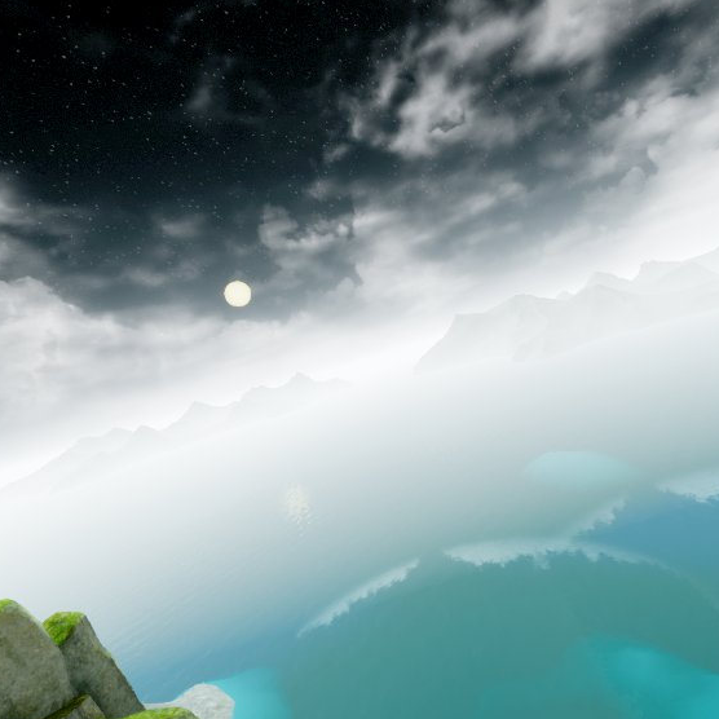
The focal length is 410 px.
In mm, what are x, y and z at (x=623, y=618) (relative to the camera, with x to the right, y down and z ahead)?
(36798, 35810, 57155)

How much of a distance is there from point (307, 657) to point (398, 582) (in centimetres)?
2014

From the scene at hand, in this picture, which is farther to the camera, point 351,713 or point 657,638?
point 351,713

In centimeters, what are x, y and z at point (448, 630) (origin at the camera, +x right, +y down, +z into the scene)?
(1402, 4173, 6540)

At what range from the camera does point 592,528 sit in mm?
76967

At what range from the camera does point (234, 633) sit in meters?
81.6

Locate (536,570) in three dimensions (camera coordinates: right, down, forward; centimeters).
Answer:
(3101, 3670, 7225)

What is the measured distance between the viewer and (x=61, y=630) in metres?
11.6

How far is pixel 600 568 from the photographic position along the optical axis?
66.2m

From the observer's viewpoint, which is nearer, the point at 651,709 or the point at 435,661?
the point at 651,709

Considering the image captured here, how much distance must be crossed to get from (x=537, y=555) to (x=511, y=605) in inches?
536

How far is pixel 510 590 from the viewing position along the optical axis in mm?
68249

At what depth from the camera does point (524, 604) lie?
64.5 m

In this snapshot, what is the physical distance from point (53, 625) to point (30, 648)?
1418mm

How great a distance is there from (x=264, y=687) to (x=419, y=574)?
3223cm

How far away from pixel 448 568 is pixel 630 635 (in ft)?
122

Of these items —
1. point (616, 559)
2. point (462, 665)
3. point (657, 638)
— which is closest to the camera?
point (657, 638)

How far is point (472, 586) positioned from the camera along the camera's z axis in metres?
73.5

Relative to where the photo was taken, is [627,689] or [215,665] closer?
[627,689]

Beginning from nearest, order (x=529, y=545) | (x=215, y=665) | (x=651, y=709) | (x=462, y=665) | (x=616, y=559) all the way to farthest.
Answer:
(x=651, y=709) → (x=462, y=665) → (x=616, y=559) → (x=215, y=665) → (x=529, y=545)

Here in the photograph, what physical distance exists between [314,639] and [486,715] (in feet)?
118

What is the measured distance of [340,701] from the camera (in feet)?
197

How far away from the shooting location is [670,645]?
147ft
